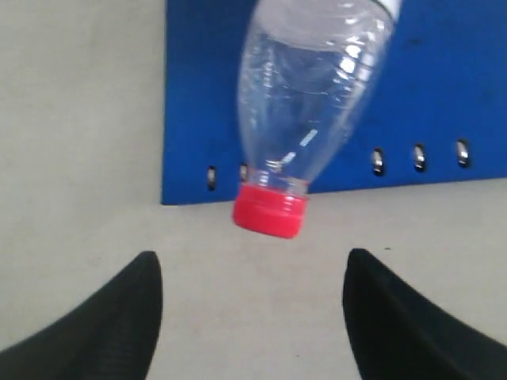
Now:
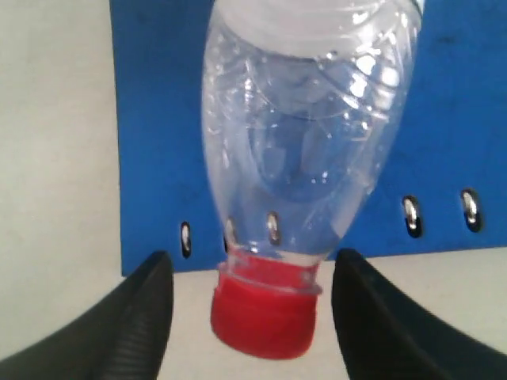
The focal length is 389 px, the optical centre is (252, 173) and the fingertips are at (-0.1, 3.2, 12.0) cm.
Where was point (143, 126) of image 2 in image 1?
[188, 95]
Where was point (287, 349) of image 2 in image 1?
[285, 231]
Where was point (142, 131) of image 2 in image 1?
[187, 98]
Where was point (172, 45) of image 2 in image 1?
[213, 35]
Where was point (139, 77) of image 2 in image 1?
[186, 59]
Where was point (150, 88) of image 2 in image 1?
[194, 67]
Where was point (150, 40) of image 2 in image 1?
[196, 31]
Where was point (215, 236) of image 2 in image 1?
[234, 176]
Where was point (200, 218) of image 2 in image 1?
[224, 163]
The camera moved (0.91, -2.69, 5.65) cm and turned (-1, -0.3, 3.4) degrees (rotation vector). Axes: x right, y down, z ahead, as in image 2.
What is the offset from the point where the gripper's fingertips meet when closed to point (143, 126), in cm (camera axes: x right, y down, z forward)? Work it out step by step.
Match in image 1: (188, 95)
Lens distortion: small
With the camera's turn undone = (188, 95) rotated by (1, 0.3, -3.4) degrees = (185, 92)
Parallax in x = 185 - 143 = 42 px
Pixels from centre = 185 - 252 = -67 px
Depth = (focal length * move right - pixels from centre * move ahead) / parallax = (389 * 0.91 - (-67) * 5.65) / 42 = (353.99 - (-378.55)) / 42 = 732.54 / 42 = 17.4 cm
Right of the camera = (x - centre x) * depth / focal length = (143 - 252) * 17.4 / 389 = -4.9 cm
Down from the camera = (y - centre y) * depth / focal length = (126 - 173) * 17.4 / 389 = -2.1 cm
Offset = (right, down, depth) - fingertips = (-4.9, -2.1, 17.4) - (-0.1, 3.2, 12.0) = (-4.8, -5.3, 5.4) cm
Is that point where the fingertips would close? no
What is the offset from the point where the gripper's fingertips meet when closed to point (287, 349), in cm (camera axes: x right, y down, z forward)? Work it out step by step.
Match in image 1: (285, 231)
Lens distortion: small
With the camera's turn undone = (285, 231) rotated by (1, 0.3, -3.4) degrees = (290, 222)
Parallax in y = 222 - 349 = -127 px
Pixels from centre = 222 - 173 = 49 px
Depth = (focal length * move down - pixels from centre * move ahead) / parallax = (389 * (-2.69) - 49 * 5.65) / (-127) = (-1046.41 - 276.85) / (-127) = -1323.26 / (-127) = 10.4 cm
Right of the camera = (x - centre x) * depth / focal length = (287 - 252) * 10.4 / 389 = 0.9 cm
Down from the camera = (y - centre y) * depth / focal length = (349 - 173) * 10.4 / 389 = 4.7 cm
Offset = (right, down, depth) - fingertips = (0.9, 4.7, 10.4) - (-0.1, 3.2, 12.0) = (1.0, 1.5, -1.6) cm
Is that point where the fingertips would close? yes
